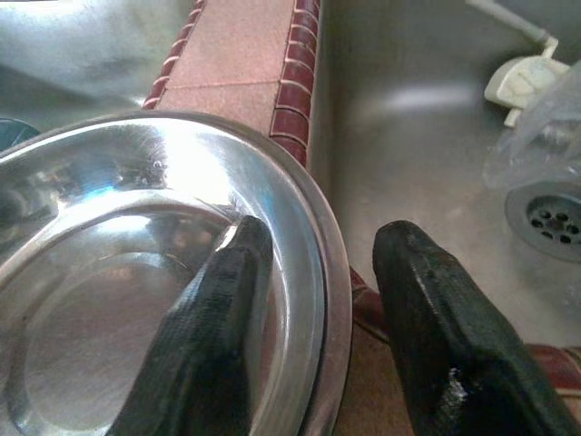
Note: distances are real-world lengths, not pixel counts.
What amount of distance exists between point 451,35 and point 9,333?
15.14 inches

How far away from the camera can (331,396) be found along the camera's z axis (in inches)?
3.24

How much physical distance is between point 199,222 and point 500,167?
273mm

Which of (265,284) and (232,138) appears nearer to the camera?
(265,284)

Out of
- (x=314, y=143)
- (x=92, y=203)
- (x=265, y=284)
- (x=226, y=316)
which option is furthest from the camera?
(x=314, y=143)

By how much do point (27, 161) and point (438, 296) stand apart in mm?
162

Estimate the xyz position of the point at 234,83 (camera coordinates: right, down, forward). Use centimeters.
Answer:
(-3.0, -7.0, 19.7)

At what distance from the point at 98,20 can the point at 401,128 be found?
321 millimetres

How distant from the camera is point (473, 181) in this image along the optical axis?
13.12 inches

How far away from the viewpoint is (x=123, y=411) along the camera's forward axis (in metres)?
0.053

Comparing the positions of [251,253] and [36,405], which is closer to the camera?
[251,253]

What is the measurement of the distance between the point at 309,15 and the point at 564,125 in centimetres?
21.2

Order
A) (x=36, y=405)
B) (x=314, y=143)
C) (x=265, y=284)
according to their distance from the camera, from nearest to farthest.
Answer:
(x=265, y=284) < (x=36, y=405) < (x=314, y=143)

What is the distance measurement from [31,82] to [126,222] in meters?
0.376

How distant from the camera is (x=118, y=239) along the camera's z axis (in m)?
0.160

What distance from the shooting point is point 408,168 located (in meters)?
0.356

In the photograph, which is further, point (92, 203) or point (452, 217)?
point (452, 217)

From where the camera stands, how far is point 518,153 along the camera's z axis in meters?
0.304

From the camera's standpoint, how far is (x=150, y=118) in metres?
0.149

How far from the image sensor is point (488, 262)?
0.965 ft

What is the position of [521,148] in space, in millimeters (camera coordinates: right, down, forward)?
(194, -54, 302)

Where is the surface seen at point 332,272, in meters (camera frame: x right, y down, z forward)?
(0.012, 0.016, 0.099)

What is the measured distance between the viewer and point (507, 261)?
292 millimetres
